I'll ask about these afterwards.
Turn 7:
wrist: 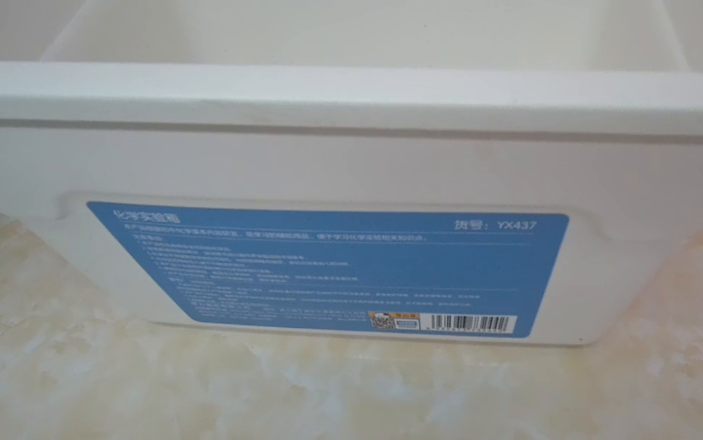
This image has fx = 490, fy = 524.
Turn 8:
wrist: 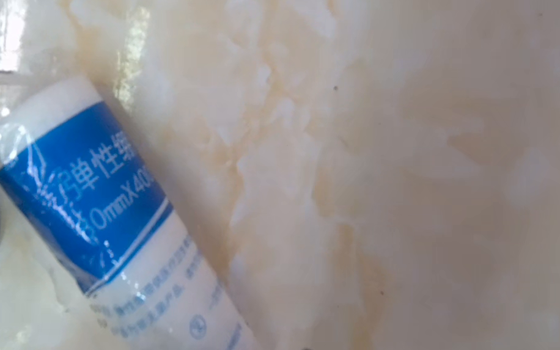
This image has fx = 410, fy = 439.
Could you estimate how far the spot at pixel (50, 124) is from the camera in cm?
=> 8cm
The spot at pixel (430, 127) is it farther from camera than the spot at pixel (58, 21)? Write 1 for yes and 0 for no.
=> 1
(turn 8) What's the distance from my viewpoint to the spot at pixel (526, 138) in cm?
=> 15cm
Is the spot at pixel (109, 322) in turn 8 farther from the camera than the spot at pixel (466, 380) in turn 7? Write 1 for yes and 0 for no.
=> 0
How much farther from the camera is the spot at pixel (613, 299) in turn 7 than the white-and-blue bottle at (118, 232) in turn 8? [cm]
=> 11cm
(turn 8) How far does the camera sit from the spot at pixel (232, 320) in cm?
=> 11cm
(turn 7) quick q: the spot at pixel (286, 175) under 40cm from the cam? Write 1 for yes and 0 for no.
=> 1
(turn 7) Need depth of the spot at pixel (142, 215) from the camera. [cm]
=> 20cm
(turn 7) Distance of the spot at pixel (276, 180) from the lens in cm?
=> 17cm
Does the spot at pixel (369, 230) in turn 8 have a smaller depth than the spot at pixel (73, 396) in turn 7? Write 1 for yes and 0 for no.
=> 1
